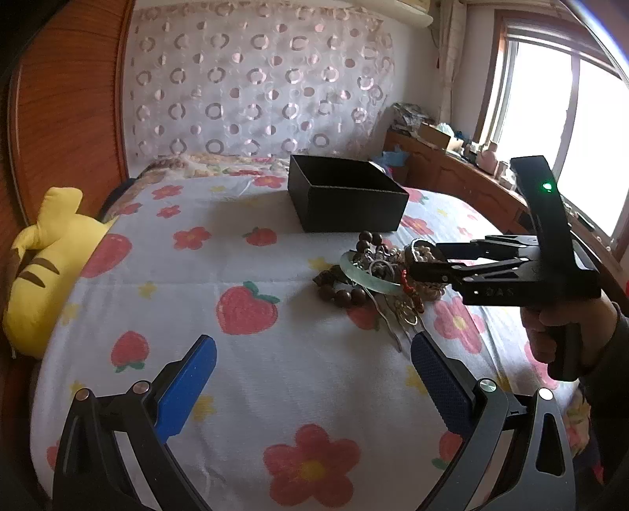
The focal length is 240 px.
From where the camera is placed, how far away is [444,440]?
0.371 feet

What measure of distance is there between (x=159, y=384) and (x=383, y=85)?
2.426 metres

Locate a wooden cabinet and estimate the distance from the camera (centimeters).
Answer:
(464,173), 129.9 centimeters

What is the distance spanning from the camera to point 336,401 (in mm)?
135

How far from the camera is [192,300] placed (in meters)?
0.177

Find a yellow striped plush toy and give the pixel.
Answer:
(43,267)

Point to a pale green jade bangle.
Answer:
[366, 275]

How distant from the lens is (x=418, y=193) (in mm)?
450

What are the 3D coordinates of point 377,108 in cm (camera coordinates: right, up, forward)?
(58.1, 146.1, 181.5)

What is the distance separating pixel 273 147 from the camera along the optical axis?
6.238 feet

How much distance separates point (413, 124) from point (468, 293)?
220.1 cm

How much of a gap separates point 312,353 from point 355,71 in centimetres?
225.4

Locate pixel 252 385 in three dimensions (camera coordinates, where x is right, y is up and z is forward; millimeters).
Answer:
(-39, -74, 136)

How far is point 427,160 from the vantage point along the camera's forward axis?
1607 mm

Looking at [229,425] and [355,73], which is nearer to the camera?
[229,425]

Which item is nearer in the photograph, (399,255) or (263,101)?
(399,255)

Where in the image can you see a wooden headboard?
(67, 118)

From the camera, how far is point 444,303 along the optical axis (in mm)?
216

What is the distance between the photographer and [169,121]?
4.763 feet

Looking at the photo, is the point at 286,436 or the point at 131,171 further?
the point at 131,171

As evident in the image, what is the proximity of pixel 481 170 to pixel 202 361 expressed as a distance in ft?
6.312
